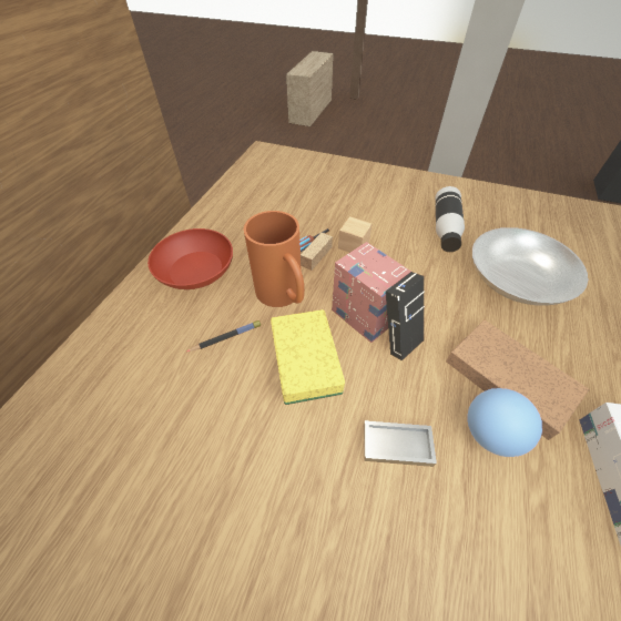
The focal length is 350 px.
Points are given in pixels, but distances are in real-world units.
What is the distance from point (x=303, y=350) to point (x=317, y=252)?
179 mm.

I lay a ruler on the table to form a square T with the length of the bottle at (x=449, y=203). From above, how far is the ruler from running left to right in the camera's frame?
11 deg.

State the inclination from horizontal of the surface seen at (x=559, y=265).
45 deg.

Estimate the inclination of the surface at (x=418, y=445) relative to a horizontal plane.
0 deg.

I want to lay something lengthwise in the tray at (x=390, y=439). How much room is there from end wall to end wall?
63 mm.

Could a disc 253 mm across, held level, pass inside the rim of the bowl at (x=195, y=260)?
No.

